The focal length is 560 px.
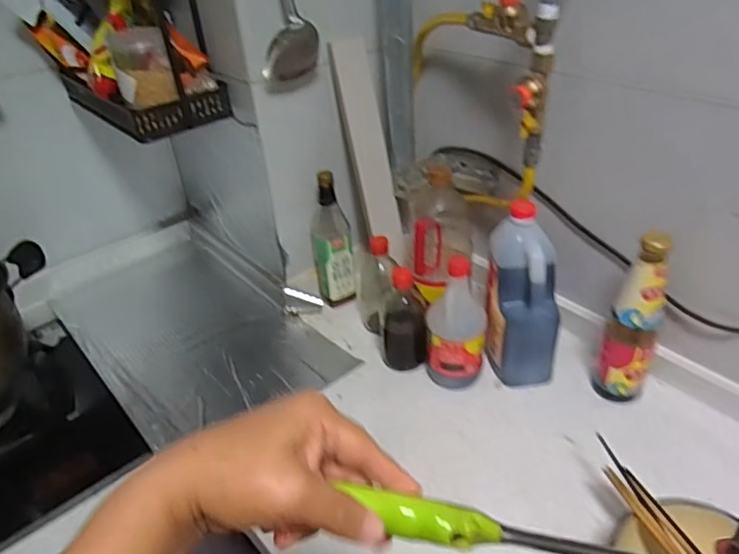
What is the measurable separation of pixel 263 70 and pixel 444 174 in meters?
0.319

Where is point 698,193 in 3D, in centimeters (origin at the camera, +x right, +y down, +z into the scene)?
(43.8, -11.1, 73.9)

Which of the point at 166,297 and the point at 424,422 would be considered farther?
the point at 166,297

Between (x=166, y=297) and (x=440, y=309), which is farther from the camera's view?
(x=166, y=297)

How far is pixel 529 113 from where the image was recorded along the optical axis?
29.30 inches

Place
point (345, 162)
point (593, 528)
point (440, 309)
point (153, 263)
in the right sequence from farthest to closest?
1. point (153, 263)
2. point (345, 162)
3. point (440, 309)
4. point (593, 528)

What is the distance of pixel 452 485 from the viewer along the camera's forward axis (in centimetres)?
76.0

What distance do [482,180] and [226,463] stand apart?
0.833 metres

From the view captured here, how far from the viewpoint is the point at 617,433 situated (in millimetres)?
816

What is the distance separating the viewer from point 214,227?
1.258 m

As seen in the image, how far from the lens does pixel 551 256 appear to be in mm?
824

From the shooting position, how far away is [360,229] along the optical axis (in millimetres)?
1084

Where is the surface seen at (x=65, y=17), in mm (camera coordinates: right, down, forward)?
(-501, -428, 927)

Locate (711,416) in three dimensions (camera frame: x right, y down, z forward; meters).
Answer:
(0.488, 0.200, 0.792)

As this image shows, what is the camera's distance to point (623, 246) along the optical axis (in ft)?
2.781

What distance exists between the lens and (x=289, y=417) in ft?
0.947

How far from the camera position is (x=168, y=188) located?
1304 millimetres

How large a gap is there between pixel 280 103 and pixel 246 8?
15.2 cm

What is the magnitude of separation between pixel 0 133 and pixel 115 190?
23.5 centimetres

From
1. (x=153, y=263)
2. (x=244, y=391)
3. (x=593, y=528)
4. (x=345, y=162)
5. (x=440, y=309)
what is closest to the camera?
(x=593, y=528)

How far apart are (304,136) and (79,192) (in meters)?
0.544

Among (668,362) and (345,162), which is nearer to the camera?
(668,362)

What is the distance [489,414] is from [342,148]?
53.7 centimetres
